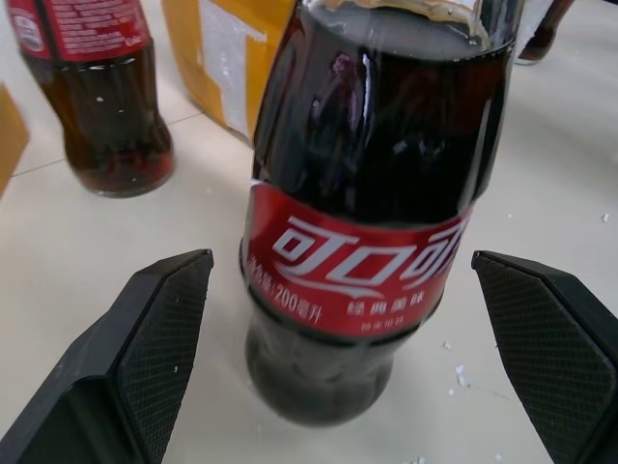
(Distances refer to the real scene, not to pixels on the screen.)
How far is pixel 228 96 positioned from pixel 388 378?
183 millimetres

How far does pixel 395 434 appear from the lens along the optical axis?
0.475 feet

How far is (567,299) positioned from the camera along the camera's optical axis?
2.74 inches

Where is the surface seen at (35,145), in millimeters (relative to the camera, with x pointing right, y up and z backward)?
(-177, 57, -244)

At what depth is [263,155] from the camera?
8.0 centimetres

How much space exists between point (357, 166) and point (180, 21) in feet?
0.706

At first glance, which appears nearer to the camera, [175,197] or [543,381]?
[543,381]

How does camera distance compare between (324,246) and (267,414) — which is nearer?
(324,246)

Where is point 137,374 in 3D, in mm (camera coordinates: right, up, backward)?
(-28, -23, -62)

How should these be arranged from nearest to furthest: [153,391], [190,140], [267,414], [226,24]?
[153,391]
[267,414]
[226,24]
[190,140]

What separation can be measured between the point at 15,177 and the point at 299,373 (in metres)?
0.211

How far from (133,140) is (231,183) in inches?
2.38

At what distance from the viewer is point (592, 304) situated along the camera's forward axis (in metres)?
0.069

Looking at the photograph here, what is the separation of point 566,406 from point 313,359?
0.059 meters

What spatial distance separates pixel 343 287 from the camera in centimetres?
8.1

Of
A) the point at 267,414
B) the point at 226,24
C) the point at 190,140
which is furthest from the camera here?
the point at 190,140

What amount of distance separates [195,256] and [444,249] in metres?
0.059

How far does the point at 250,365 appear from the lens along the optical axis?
155 mm

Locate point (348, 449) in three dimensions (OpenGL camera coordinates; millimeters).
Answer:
(15, -81, -140)

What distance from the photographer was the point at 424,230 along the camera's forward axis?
7.5cm

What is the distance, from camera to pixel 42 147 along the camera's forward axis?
0.797ft

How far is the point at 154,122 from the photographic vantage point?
8.15 inches

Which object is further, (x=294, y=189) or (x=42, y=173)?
(x=42, y=173)
